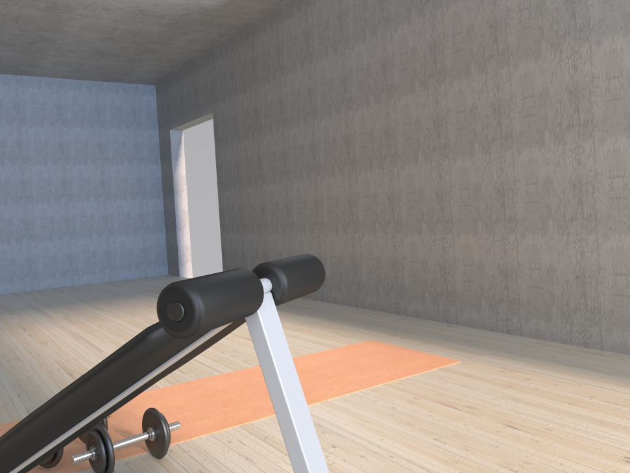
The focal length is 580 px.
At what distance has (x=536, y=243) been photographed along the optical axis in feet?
11.0

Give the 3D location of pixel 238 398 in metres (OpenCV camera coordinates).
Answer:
(-0.35, 0.74, 2.62)

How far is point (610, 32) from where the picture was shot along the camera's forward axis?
2908mm

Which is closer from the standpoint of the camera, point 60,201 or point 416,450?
point 416,450

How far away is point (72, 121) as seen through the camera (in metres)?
7.72

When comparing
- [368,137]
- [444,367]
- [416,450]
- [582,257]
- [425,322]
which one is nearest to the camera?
[416,450]

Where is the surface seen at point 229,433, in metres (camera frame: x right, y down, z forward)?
(-0.33, 0.76, 2.21)

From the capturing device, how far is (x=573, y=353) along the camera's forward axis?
3.05 m

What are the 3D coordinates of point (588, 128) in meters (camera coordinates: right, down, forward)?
(1.44, -0.57, 3.05)

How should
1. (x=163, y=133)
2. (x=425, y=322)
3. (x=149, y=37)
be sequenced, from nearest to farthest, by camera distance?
1. (x=425, y=322)
2. (x=149, y=37)
3. (x=163, y=133)

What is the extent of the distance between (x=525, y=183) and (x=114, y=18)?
165 inches

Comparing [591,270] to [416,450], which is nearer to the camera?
[416,450]

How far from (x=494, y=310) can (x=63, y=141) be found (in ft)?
20.5

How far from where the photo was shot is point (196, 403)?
102 inches

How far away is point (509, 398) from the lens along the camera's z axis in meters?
2.42

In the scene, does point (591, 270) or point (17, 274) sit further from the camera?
point (17, 274)

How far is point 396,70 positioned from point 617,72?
165cm

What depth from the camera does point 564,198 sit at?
3.19m

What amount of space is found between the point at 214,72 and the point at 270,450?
18.0ft

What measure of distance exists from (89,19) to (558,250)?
4.69m

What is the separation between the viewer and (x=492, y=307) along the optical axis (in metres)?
3.65

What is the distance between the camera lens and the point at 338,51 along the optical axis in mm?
4752

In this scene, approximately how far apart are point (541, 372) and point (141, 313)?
3.57 metres
